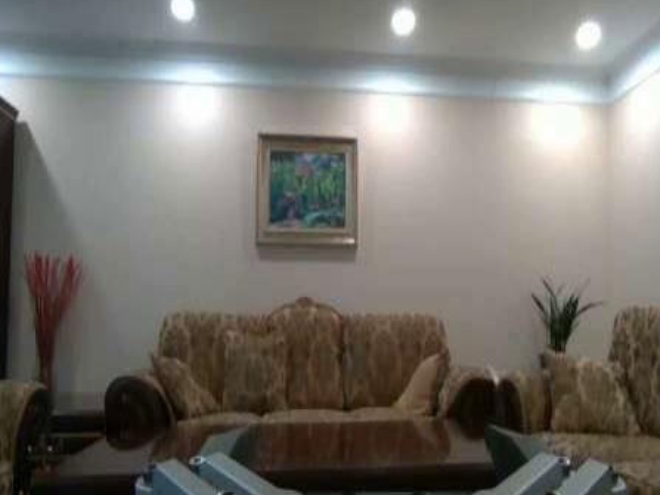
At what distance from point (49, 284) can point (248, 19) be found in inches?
78.95

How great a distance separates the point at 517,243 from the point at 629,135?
42.24 inches

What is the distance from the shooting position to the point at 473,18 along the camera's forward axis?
3.45 m

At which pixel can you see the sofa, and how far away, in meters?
(298, 370), 3.321 meters

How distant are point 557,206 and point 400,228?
1356 millimetres

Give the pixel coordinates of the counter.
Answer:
(313, 451)

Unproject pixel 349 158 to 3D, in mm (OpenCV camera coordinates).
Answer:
(155, -528, 3835)

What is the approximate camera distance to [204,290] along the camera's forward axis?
366.2cm

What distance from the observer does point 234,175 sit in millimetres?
3779

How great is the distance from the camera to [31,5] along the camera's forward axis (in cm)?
340.5

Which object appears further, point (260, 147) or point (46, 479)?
point (260, 147)

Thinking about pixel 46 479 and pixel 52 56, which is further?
pixel 52 56

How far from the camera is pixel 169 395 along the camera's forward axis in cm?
279.6

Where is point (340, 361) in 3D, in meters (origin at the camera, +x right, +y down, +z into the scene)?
(0.075, 0.609, 3.395)

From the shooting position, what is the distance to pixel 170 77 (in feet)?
12.54

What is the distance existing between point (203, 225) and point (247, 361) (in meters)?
0.98

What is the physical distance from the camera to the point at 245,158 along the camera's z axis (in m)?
3.80

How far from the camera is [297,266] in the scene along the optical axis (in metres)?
3.74

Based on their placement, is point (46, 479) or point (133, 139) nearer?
point (46, 479)
